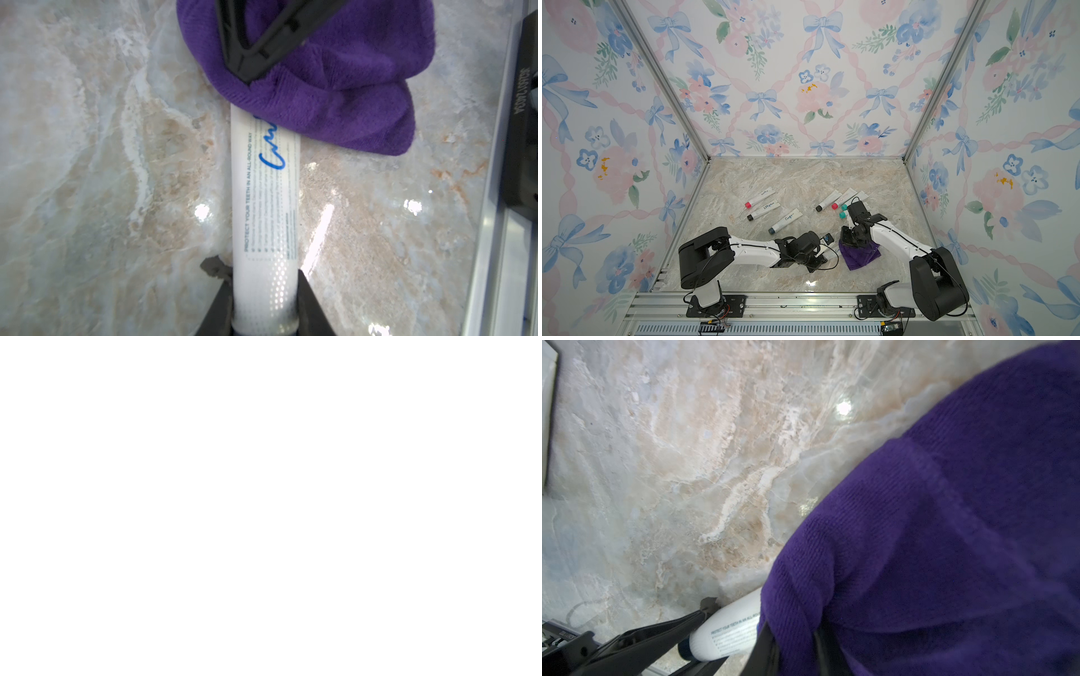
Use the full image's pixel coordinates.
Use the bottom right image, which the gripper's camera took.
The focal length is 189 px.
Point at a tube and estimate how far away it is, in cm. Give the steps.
Pixel: (731, 628)
Edges: (715, 612), (738, 652)
Size in the image = sqrt((738 - 715)**2 + (652 - 612)**2) = 46 px
True size ~ 3.3 cm
Depth = focal length * true size / size in the image = 189 * 3.3 / 46 = 13.6 cm
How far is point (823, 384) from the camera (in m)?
0.090
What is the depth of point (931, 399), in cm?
7.9
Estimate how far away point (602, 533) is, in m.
0.196
